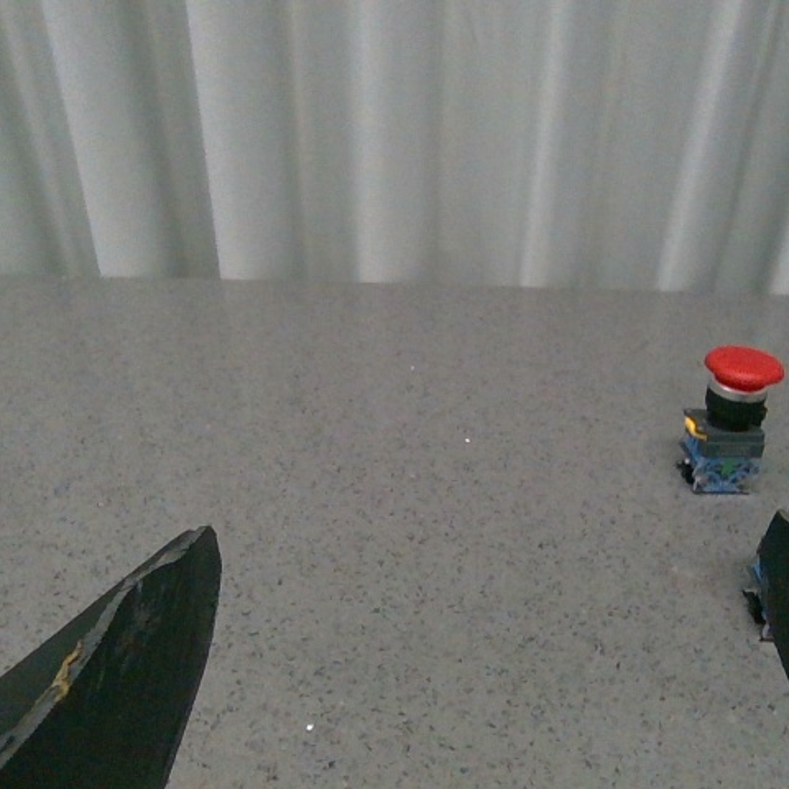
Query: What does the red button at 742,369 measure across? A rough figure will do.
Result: Just about 4 centimeters.
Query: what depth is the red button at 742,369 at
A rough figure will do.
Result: About 33 centimeters.
